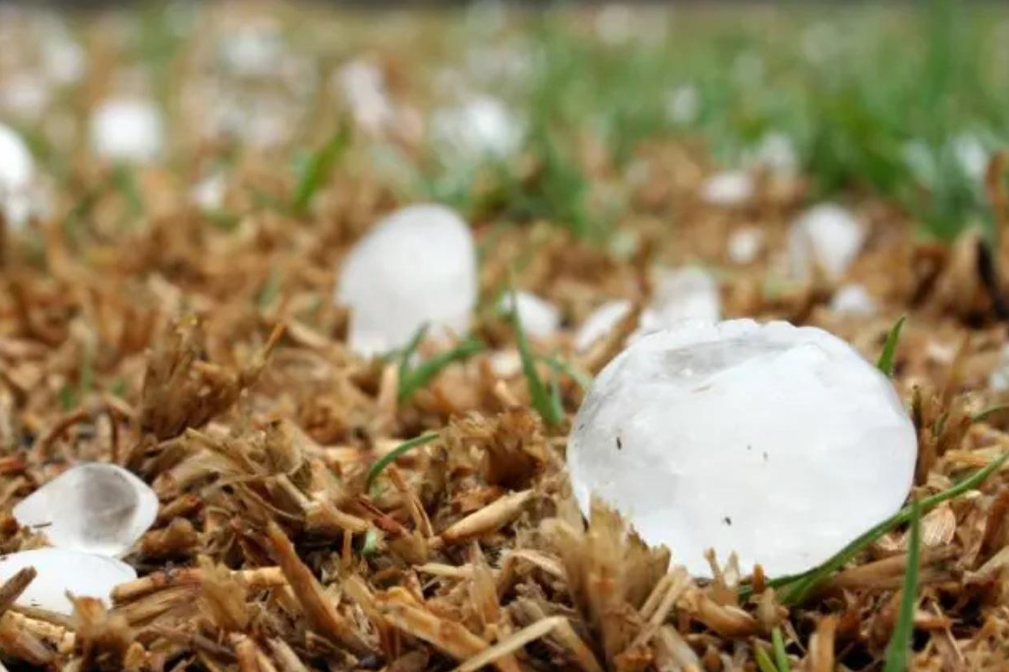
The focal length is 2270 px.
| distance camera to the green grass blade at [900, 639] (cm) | 25.0 |
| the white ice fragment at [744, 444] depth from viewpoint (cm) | 26.8 |
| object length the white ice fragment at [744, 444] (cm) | 4.1 |
